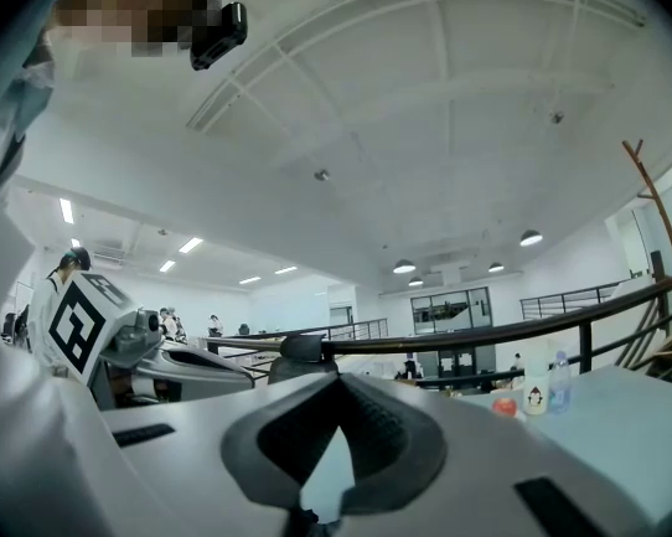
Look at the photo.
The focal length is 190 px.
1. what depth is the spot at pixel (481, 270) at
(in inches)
~190.7 inches
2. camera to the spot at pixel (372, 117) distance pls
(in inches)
~80.5 inches
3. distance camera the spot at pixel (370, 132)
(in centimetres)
~224.9 centimetres
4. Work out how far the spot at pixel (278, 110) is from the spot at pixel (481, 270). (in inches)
~247.5 inches
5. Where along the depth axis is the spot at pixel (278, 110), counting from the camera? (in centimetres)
~183.7 centimetres
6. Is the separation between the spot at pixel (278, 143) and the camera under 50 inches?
No
